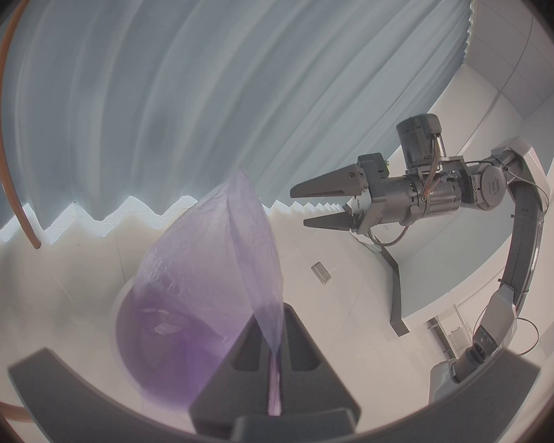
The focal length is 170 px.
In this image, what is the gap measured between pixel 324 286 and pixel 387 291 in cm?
82.8

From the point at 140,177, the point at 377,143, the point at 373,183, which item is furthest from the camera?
the point at 377,143

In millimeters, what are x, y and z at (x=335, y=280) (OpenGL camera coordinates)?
(338, -342, -905)

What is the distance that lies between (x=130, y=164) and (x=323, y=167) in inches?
36.65

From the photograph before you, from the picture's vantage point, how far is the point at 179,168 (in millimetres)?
428

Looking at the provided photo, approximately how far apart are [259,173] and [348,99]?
1.733 ft

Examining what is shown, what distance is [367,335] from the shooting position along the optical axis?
0.720m

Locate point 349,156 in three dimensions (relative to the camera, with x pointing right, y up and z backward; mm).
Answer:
(500, 439, -1043)

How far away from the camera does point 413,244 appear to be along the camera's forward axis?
1.605 metres

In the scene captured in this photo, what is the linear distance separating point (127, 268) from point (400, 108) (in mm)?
1691

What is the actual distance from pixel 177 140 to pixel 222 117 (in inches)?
6.35

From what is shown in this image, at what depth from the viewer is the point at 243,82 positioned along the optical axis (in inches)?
14.88

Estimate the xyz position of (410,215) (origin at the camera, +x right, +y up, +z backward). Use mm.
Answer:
(158, 7, -165)

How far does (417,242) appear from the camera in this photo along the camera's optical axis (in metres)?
1.579

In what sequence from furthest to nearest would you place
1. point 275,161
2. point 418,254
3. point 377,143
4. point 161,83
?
point 418,254, point 377,143, point 275,161, point 161,83

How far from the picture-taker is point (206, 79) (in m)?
0.280

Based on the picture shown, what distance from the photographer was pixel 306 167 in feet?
2.799

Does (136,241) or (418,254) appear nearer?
(136,241)

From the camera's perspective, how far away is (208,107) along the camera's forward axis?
391 millimetres

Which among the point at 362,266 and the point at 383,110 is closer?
the point at 383,110

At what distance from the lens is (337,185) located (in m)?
0.142

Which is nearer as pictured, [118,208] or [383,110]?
[118,208]

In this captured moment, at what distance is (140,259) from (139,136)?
0.341 metres
